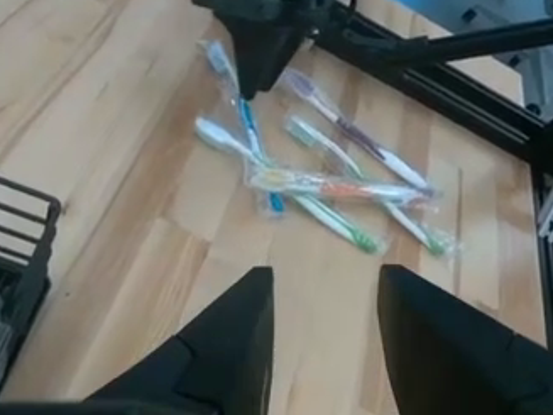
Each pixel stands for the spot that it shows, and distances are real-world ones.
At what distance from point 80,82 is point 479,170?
1.381ft

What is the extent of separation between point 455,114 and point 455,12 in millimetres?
2398

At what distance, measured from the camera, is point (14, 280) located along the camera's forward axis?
1.085 ft

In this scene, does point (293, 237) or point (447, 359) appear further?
point (293, 237)

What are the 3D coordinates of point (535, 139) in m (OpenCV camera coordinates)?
(0.305, -0.080, 0.638)

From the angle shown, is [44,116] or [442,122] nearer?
[44,116]

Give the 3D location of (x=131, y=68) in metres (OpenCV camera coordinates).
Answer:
(-0.126, -0.120, 0.471)

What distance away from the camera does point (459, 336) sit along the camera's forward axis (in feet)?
0.243

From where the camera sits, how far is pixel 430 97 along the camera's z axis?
0.620 meters

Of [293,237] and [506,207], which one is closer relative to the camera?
[293,237]

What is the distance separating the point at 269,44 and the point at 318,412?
273mm

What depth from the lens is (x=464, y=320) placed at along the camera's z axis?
0.260ft

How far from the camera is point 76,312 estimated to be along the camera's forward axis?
1.128ft

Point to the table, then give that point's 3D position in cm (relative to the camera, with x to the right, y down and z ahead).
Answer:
[327,368], at (3.6, 11.4, 39.4)

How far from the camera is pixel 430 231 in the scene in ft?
1.688

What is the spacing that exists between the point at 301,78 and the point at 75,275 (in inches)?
11.94

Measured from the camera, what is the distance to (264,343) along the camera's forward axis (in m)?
0.083

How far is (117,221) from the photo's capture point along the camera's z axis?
0.389 m
